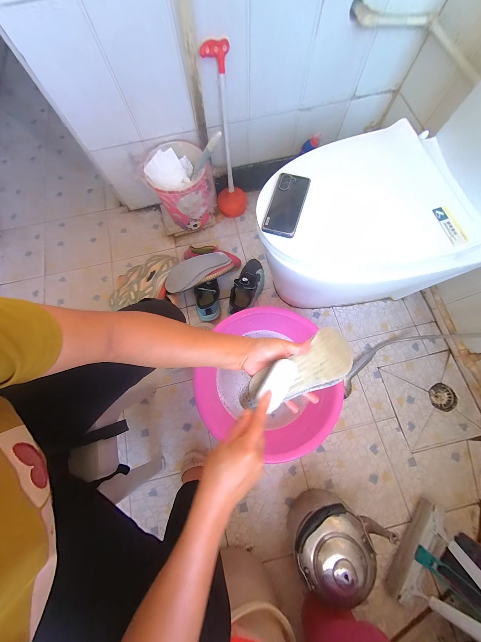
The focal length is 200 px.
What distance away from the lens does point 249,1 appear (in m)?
0.507

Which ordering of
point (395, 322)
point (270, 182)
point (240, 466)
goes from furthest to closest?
point (395, 322)
point (270, 182)
point (240, 466)

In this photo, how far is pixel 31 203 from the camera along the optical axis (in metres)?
1.110

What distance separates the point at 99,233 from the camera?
1.001m

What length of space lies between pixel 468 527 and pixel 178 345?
1093mm

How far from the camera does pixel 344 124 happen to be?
847 millimetres

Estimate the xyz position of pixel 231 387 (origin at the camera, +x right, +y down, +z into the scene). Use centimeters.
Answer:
(-3.4, 24.0, 73.6)

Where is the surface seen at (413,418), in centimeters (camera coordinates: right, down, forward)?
(63.9, 35.8, 75.2)

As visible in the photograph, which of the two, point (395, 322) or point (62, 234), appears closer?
point (395, 322)

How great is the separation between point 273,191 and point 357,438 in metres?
0.836

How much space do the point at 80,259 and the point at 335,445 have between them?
1357 millimetres

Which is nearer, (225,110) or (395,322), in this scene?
(225,110)

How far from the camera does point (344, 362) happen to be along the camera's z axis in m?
0.365

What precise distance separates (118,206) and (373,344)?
1.342 metres

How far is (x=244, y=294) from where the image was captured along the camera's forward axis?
85.2cm

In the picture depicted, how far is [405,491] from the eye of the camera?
2.245ft

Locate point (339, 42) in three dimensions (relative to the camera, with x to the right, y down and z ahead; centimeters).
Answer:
(30.0, -84.6, 61.9)

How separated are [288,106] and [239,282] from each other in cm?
66.2

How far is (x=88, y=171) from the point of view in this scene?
3.636ft

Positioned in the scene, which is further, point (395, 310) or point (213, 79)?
point (395, 310)

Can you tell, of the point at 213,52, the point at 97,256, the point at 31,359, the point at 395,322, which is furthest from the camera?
the point at 97,256

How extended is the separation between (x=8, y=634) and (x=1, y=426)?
0.144m

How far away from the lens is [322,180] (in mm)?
541
